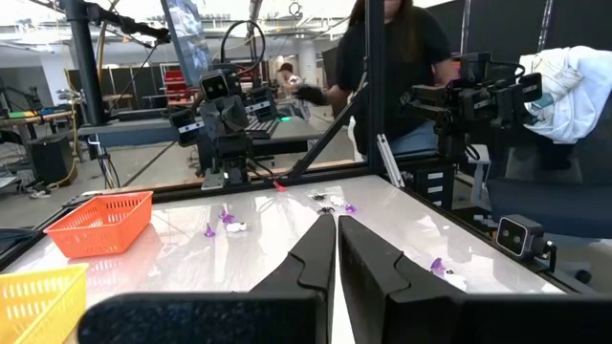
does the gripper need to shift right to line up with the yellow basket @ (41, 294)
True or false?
false
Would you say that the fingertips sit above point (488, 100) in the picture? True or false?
false
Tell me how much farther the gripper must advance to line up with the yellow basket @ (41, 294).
19.0 centimeters
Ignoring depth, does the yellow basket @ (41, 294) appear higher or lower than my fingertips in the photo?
lower
